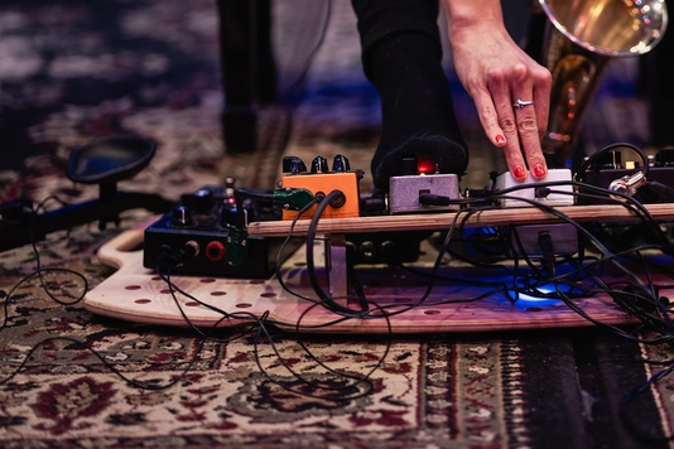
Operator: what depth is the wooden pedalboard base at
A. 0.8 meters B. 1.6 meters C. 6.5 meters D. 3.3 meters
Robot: B. 1.6 meters
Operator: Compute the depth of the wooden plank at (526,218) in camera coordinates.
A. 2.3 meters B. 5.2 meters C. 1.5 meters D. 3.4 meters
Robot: C. 1.5 meters
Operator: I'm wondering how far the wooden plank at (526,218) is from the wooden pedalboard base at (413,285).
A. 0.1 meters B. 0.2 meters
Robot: B. 0.2 meters
